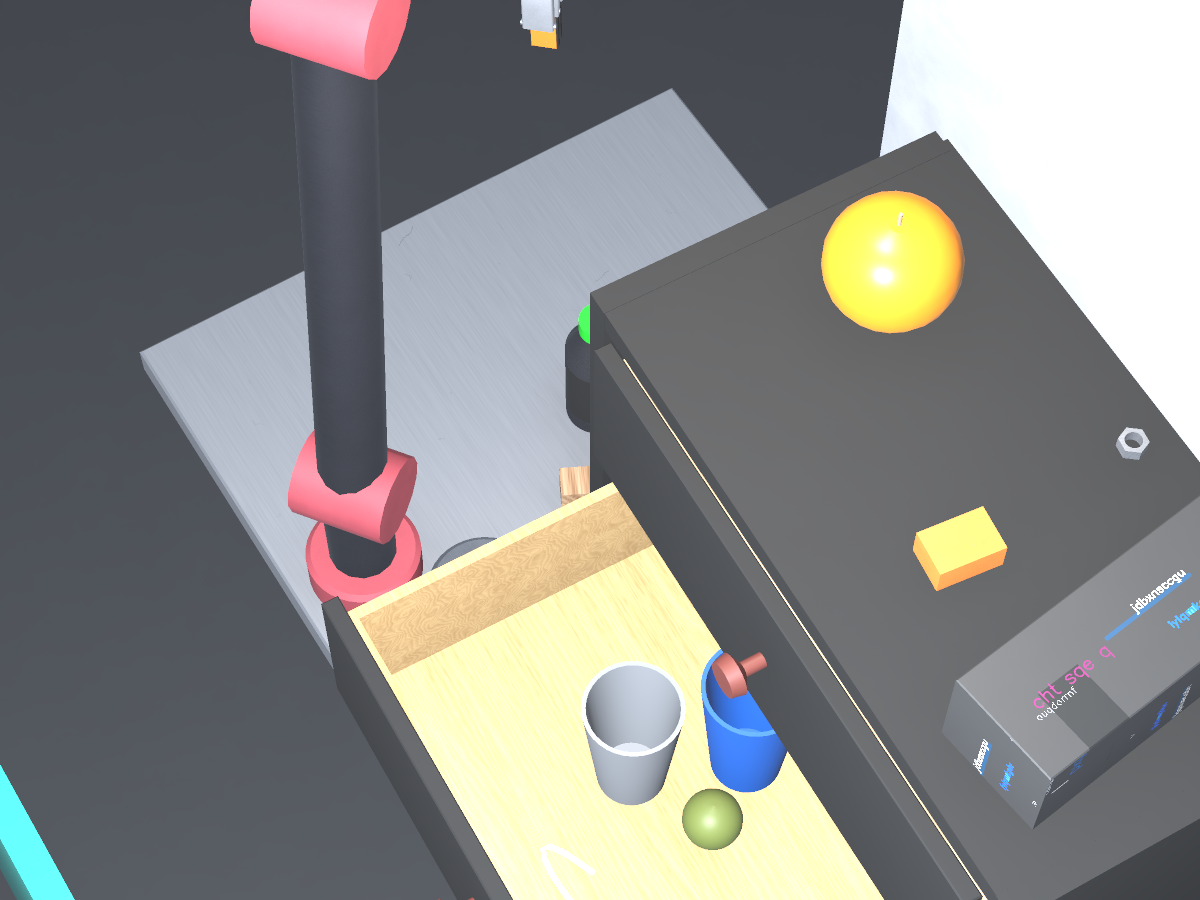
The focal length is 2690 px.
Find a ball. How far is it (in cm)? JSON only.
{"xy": [712, 819], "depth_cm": 172.7}
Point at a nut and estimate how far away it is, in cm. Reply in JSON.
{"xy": [1135, 436], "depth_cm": 157.3}
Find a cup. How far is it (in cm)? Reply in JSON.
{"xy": [632, 723], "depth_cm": 177.1}
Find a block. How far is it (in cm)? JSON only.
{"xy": [573, 483], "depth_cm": 206.0}
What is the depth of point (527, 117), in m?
3.122
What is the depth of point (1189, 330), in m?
2.232
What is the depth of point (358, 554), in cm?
197.4
